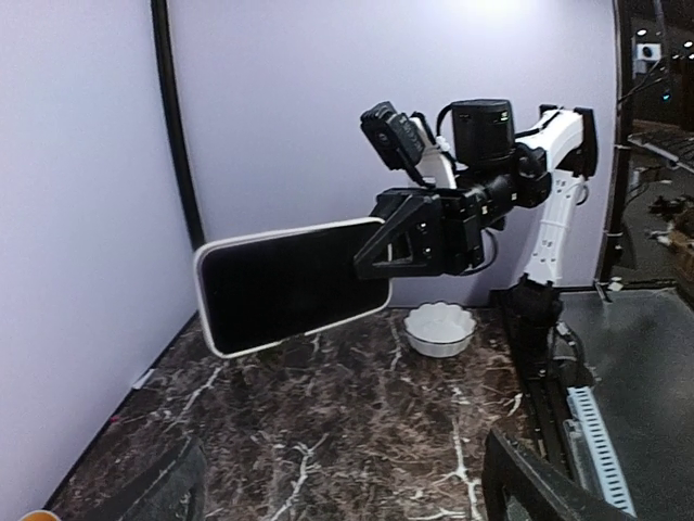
Need depth of the spot at 138,357 from the camera. Answer in meters.

0.689 meters

Distance of the spot at 146,58 from the lens in meters?

0.684 meters

Distance of the spot at 56,91 from the lens in meters?

0.465 meters

does the camera sit more than 0.7 meters from the spot at 214,194
(Y/N)

Y

What depth would a depth sensor at the camera report for the spot at 519,347 in meters?

0.630 meters

The spot at 115,409 or the spot at 41,286: which one is nearer the camera?

the spot at 41,286

Distance from the spot at 519,347 to the spot at 56,91 in meters?

0.954 meters

